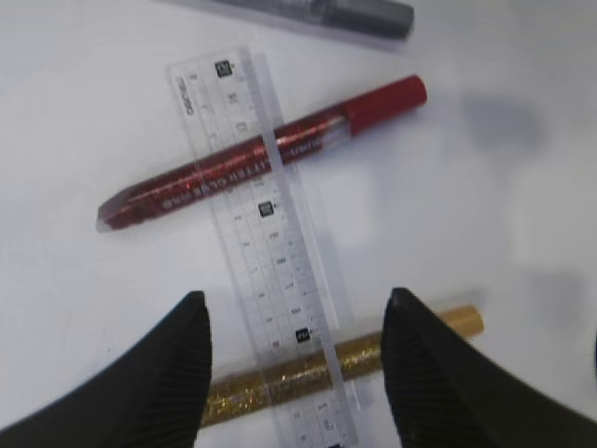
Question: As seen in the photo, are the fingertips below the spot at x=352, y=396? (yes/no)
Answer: No

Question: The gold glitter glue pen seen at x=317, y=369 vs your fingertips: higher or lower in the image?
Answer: Lower

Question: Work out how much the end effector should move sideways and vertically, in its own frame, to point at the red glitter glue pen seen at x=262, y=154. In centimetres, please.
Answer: Left 1.1 cm, up 2.1 cm

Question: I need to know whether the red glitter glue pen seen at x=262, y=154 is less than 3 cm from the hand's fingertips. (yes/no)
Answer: No

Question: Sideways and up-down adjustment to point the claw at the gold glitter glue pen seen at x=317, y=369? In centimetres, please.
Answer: Right 0.9 cm, down 6.4 cm

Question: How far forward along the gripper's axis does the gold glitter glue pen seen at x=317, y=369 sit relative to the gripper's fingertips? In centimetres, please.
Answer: Roughly 4.2 cm

